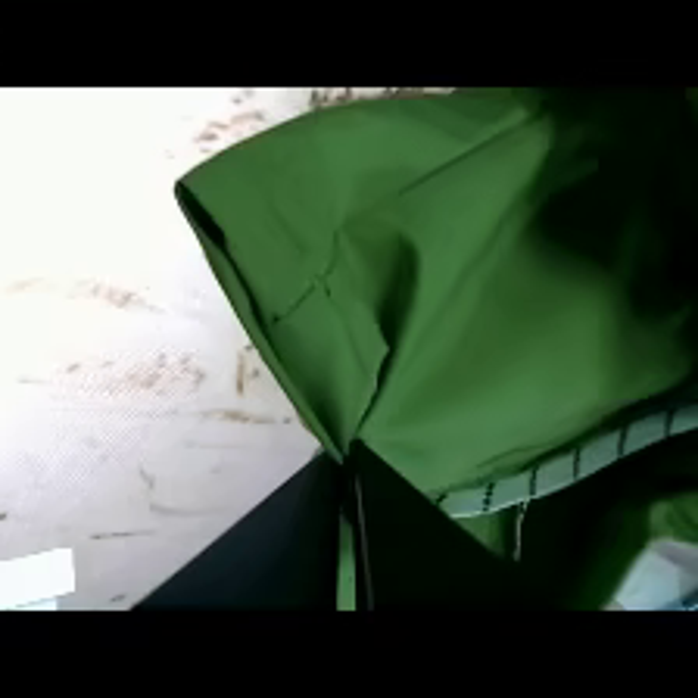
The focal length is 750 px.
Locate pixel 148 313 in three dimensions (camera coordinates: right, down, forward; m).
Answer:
(-0.055, -0.015, 0.231)

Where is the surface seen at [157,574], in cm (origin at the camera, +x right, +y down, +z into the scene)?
(-5.9, 7.5, 26.4)

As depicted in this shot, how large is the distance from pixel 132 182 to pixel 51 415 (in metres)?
0.074

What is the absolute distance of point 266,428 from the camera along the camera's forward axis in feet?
0.881

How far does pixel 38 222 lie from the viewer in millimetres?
206

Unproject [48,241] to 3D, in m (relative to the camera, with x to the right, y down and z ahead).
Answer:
(-0.077, -0.033, 0.209)

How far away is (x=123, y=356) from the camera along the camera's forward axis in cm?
23.2

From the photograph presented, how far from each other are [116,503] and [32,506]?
0.088ft

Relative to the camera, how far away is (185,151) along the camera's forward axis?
0.220m

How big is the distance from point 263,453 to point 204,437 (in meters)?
0.025

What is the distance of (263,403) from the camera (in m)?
0.265

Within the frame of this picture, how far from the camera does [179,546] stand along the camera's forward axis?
0.265m

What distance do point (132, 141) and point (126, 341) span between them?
0.059 meters

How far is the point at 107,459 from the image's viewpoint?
9.47 inches

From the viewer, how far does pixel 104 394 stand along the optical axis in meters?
0.233

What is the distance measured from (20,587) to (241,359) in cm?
10.1

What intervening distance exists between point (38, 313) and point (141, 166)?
2.02 inches

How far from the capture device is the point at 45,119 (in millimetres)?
199
